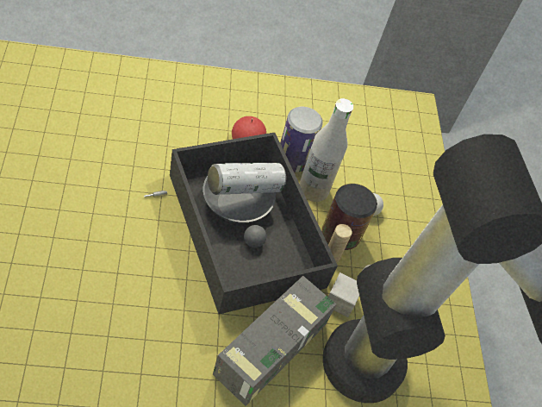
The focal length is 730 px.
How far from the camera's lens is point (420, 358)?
122.0cm

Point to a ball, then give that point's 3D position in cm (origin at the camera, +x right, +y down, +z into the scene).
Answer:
(255,236), at (-2.7, 5.7, 125.9)

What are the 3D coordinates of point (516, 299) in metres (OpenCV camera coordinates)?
(0.818, 0.320, 2.458)

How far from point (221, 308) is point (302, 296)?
0.446ft

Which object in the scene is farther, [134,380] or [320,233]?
[320,233]

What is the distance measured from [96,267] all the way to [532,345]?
1649 mm

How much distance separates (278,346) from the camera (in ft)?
3.629

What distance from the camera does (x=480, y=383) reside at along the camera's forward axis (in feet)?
3.979

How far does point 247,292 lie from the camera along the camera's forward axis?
1.173 meters

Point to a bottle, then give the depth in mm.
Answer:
[327,153], 1268 mm

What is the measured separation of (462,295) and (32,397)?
74.7 centimetres

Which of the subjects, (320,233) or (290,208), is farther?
(290,208)

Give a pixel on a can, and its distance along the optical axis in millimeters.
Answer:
[246,178], 1244 millimeters

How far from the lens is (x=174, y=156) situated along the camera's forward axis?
1.287m

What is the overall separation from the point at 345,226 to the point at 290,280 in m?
0.139

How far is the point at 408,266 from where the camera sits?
3.071ft

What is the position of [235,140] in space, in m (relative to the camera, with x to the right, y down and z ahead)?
(-0.065, -0.116, 1.334)

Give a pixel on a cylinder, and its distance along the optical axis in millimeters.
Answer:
(339, 241), 1242 millimeters

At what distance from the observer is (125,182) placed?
1327mm

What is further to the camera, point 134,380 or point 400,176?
point 400,176

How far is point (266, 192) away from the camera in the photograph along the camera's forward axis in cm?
129.2
